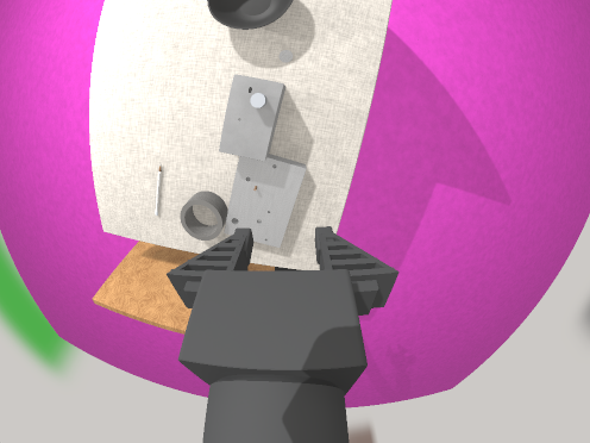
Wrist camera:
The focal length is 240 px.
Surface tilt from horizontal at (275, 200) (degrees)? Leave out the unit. 0
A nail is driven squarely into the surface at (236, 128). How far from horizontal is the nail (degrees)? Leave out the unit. 90
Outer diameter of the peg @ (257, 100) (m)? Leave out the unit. 0.023
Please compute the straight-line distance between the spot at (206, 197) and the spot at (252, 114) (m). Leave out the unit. 0.205
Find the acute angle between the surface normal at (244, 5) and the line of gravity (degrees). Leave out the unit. 1
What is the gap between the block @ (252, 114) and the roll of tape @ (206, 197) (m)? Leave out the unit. 0.116
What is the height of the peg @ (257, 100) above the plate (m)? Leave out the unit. 0.023
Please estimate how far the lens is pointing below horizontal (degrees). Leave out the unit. 61
